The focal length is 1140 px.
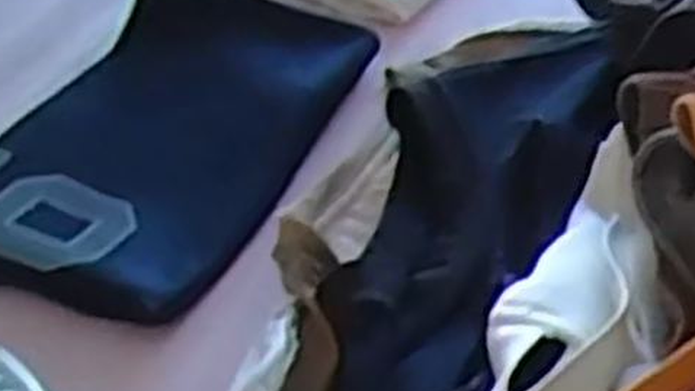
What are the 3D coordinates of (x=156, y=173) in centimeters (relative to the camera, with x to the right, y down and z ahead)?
(-9.5, -1.1, 57.8)

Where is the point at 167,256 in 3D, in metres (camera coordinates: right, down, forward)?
(-0.082, 0.028, 0.529)

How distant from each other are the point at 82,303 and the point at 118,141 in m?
0.102

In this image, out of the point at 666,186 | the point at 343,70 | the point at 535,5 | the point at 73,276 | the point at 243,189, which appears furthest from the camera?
the point at 535,5

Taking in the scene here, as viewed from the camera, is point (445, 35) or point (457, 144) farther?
point (445, 35)

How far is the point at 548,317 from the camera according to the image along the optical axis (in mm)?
422

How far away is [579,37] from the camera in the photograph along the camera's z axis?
663 millimetres

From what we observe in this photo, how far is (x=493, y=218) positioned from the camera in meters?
0.530

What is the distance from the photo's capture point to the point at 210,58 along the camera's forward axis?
644mm

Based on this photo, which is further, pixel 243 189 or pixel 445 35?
pixel 445 35

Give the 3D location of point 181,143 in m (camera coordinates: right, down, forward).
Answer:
(-0.086, -0.027, 0.598)

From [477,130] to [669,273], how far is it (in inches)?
6.97

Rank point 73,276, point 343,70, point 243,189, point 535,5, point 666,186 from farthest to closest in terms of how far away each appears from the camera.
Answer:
point 535,5
point 343,70
point 243,189
point 73,276
point 666,186

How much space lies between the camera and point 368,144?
0.601m

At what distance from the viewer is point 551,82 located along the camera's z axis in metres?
0.627

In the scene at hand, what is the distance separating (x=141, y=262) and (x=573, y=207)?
19.7 cm

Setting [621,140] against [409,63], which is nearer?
[621,140]

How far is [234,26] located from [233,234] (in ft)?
0.530

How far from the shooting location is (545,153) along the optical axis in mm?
534

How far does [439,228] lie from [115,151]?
0.172 m

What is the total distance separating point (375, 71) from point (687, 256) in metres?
0.267

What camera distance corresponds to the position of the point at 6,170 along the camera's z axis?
1.858 ft

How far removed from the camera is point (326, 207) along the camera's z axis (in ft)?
1.851
